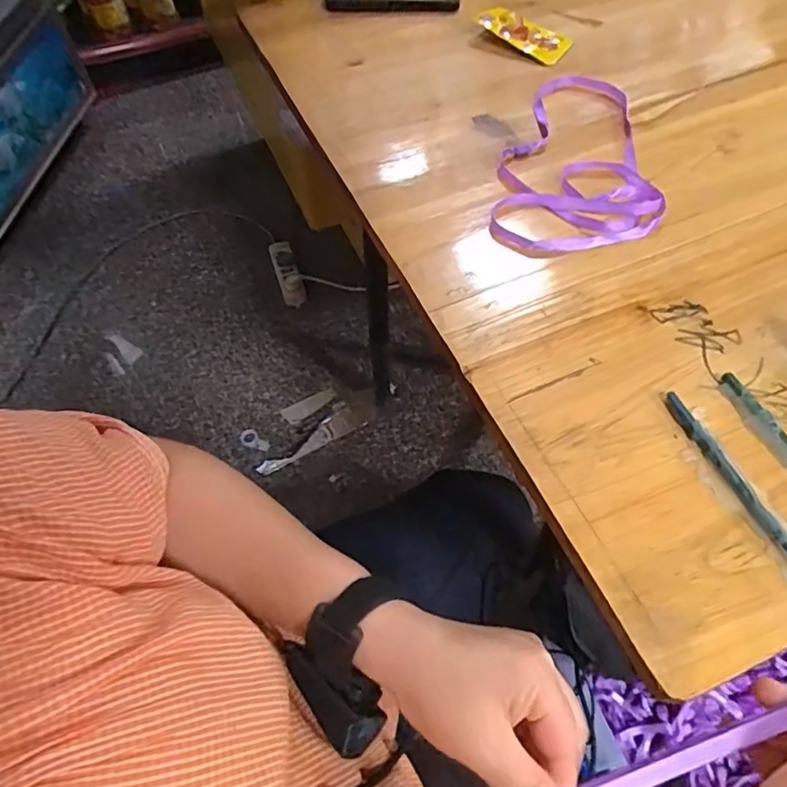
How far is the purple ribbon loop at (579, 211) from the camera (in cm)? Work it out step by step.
Endpoints: (573, 75), (573, 252)
Real size: about 16.4 cm
Apparent size = 252 - 75 = 177 px
Focal length: about 590 px
Depth = focal length * real size / apparent size = 590 * 16.4 / 177 = 54.7 cm
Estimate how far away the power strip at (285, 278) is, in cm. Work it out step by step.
Endpoints: (278, 242), (299, 307)
Real size: about 16.8 cm
Apparent size = sqrt((299 - 278)^2 + (307 - 242)^2) = 68 px
Depth = focal length * real size / apparent size = 590 * 16.8 / 68 = 145.8 cm
